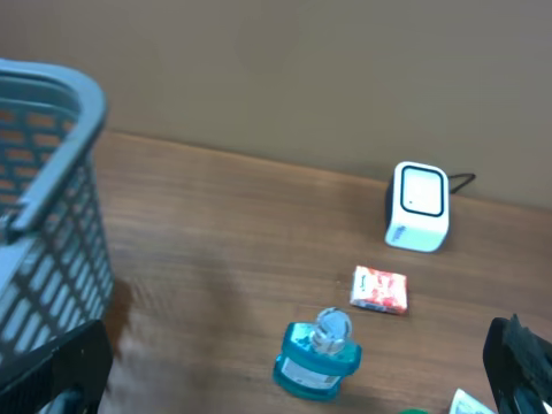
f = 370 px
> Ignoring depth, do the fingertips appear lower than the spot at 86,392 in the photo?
No
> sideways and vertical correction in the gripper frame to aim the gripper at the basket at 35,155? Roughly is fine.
Left by 27 centimetres, then down by 4 centimetres
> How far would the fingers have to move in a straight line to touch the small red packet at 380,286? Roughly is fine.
Roughly 45 centimetres
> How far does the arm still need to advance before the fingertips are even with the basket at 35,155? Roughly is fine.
Roughly 28 centimetres
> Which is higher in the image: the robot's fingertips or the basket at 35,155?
The basket at 35,155
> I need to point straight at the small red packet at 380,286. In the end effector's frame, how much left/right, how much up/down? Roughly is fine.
Right by 11 centimetres, then down by 26 centimetres
